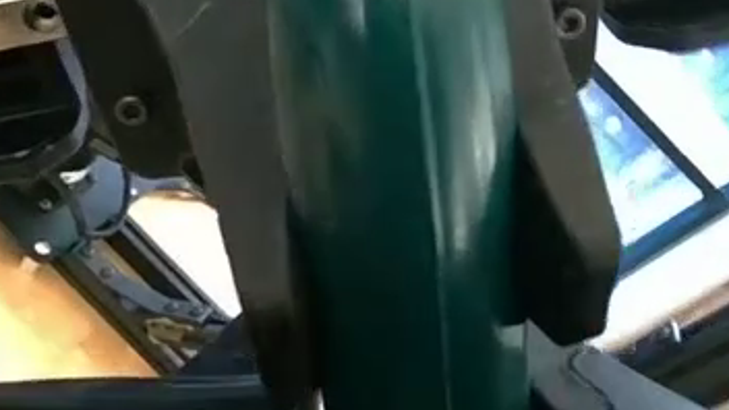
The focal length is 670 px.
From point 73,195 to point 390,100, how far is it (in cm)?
47.6

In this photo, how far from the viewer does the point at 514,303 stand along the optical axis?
0.217ft

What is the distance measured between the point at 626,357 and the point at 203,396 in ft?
1.223

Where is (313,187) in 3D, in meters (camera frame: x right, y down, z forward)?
(-0.005, -0.002, 0.059)

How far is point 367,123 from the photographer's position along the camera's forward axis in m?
0.056

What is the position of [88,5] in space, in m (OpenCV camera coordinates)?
(-0.042, -0.030, 0.097)

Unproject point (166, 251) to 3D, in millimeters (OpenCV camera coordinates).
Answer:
(-167, 39, 555)

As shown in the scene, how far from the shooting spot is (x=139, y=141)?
114mm

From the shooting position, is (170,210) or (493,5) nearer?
(493,5)

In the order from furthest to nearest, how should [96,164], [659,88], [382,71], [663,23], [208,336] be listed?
1. [659,88]
2. [96,164]
3. [208,336]
4. [663,23]
5. [382,71]

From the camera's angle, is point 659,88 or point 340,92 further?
point 659,88

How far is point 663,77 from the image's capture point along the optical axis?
3.164 metres

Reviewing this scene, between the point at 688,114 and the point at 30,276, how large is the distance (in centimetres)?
320.9

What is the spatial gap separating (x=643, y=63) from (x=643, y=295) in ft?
3.553

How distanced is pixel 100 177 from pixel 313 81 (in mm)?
496

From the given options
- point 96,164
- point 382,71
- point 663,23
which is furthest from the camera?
point 96,164

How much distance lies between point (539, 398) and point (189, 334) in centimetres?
42.4

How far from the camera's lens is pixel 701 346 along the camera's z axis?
0.367 metres

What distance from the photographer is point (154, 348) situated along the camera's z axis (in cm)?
47.6

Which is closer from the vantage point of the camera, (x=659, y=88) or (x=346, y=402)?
(x=346, y=402)

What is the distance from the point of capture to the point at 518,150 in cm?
6.1

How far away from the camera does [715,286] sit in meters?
3.038

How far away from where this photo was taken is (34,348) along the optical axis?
1.402 feet
